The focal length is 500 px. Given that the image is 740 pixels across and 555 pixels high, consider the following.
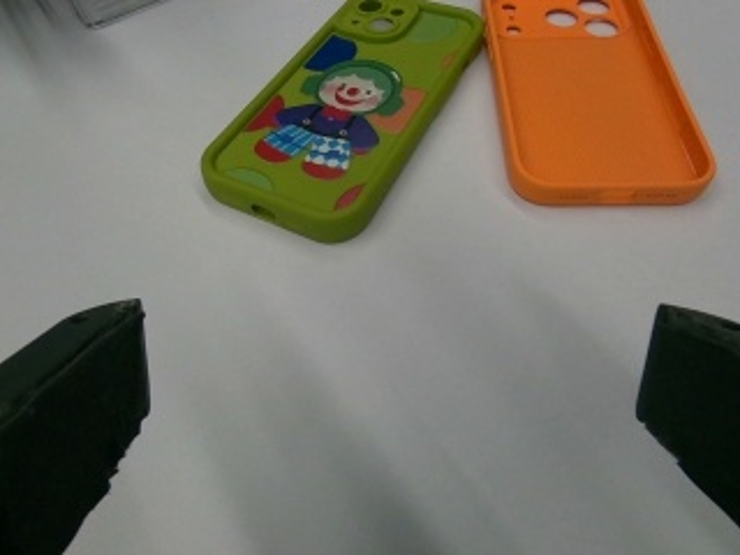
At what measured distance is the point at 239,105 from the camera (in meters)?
0.242

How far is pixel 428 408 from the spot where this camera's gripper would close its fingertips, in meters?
0.058

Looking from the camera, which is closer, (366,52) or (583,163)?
(583,163)

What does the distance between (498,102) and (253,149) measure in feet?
0.358

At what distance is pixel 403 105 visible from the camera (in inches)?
8.58

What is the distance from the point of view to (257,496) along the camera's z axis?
0.474 ft

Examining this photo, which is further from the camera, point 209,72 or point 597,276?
point 209,72

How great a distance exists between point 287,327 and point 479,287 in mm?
69

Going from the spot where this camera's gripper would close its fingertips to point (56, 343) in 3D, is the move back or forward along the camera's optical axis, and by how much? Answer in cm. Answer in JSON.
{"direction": "back", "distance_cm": 4.4}

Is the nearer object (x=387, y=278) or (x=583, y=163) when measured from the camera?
(x=387, y=278)

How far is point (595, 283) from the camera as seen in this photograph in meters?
0.178

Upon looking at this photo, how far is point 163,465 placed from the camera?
15.0 centimetres

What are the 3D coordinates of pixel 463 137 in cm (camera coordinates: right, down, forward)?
(4.0, -6.1, 22.1)

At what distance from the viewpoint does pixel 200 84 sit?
25.3cm

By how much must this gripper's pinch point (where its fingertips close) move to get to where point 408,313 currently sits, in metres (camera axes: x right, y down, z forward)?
(0.010, 0.006, 0.062)

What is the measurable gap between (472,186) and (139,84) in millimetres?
181

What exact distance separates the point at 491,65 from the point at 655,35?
0.077 metres

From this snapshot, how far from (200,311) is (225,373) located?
2.7cm

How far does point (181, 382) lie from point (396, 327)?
0.245ft

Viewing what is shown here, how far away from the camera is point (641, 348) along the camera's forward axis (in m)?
0.165

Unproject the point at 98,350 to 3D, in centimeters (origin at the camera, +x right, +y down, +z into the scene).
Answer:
(-3.8, 1.0, 6.8)

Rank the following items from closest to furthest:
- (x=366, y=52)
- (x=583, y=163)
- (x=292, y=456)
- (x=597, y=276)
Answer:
(x=292, y=456)
(x=597, y=276)
(x=583, y=163)
(x=366, y=52)

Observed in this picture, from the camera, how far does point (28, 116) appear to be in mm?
247

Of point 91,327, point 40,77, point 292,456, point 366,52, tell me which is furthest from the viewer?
point 40,77

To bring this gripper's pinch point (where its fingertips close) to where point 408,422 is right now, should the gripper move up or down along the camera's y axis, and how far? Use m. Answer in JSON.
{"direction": "down", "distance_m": 0.038}

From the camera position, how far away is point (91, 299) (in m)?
0.184

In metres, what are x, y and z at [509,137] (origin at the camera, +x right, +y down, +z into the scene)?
(0.056, -0.056, 0.206)
